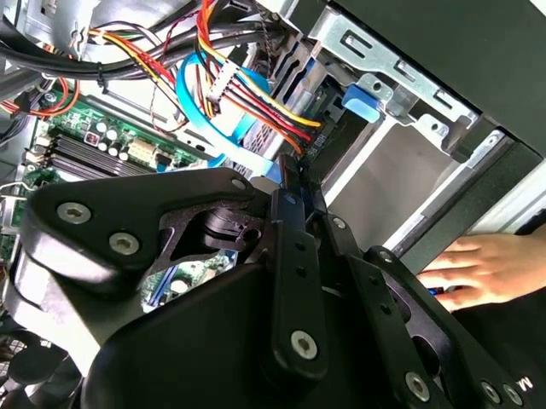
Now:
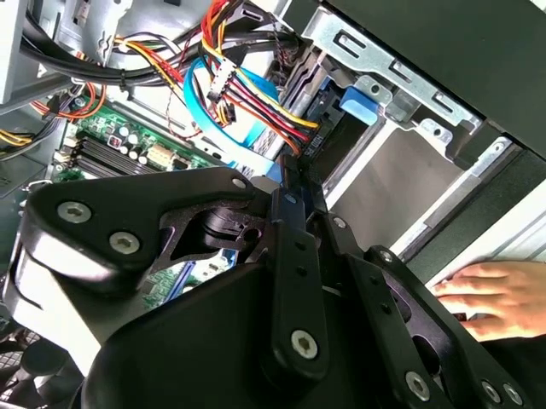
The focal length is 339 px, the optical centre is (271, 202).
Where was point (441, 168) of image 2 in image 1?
[431, 157]
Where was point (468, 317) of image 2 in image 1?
[445, 289]
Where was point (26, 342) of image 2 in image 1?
[11, 351]
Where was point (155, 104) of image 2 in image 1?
[133, 96]
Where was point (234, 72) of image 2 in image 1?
[236, 73]
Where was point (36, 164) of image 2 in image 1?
[5, 165]
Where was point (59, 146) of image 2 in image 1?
[29, 144]
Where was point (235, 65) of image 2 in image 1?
[238, 67]
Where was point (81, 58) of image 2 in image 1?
[51, 51]
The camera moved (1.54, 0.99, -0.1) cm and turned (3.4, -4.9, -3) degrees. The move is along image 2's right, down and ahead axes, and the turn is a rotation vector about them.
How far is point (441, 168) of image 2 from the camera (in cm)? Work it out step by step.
Match in image 1: (431, 157)
Lens distortion: small
Without the rotation = (431, 157) rotated by (-3.4, 4.9, 3) degrees = (469, 185)
Parallax in x = 469 - 441 = 28 px
Pixels from centre = 469 - 271 = 198 px
Depth = (focal length * move right - pixels from centre * move ahead) / parallax = (339 * 1.54 - 198 * (-0.1)) / 28 = (522.06 - (-19.8)) / 28 = 541.86 / 28 = 19.4 cm
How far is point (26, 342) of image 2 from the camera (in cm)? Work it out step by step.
Match in image 1: (11, 351)
Lens distortion: small
Without the rotation = (11, 351) rotated by (-3.4, 4.9, 3) degrees = (41, 353)
Parallax in x = 41 - 26 = 15 px
Pixels from centre = 41 - 271 = -230 px
Depth = (focal length * move right - pixels from centre * move ahead) / parallax = (339 * 1.54 - (-230) * (-0.1)) / 15 = (522.06 - 23) / 15 = 499.06 / 15 = 33.3 cm
